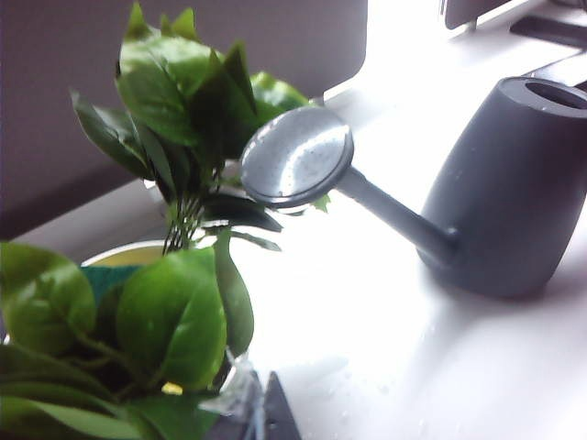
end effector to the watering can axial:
237 mm.
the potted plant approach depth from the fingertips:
61 mm.
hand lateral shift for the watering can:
Right 166 mm.
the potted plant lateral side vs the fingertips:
Left.
